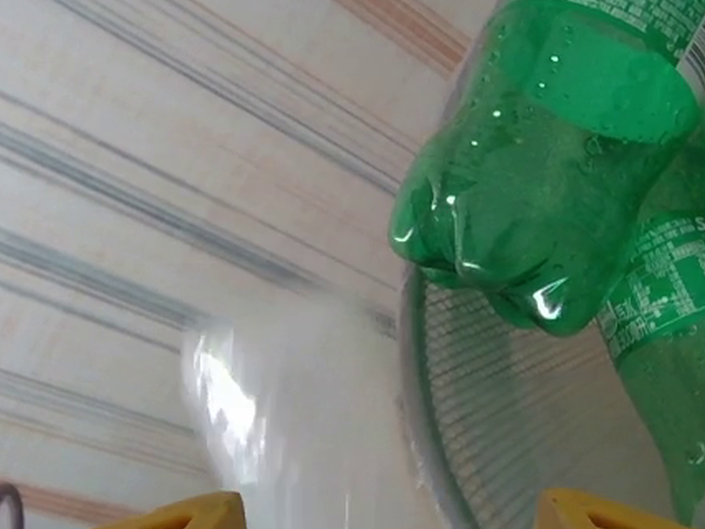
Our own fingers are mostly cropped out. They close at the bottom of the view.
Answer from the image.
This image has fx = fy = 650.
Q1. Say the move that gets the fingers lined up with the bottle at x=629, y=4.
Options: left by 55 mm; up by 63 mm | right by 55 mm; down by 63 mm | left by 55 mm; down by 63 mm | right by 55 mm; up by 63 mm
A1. right by 55 mm; up by 63 mm

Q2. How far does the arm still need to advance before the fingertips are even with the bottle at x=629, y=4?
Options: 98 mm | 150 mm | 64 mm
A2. 98 mm

